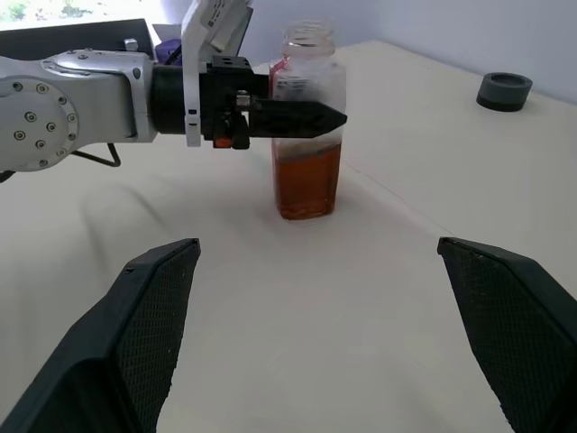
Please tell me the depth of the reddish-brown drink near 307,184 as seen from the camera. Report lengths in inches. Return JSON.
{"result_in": 11.9}
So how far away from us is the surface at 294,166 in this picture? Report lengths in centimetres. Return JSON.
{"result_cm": 28.8}
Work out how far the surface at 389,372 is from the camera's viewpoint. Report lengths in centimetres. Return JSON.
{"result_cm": 21.2}
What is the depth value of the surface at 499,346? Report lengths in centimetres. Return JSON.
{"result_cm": 7.6}
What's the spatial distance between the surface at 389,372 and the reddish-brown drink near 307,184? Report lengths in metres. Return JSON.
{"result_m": 0.157}
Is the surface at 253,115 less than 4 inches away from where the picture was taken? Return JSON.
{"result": false}
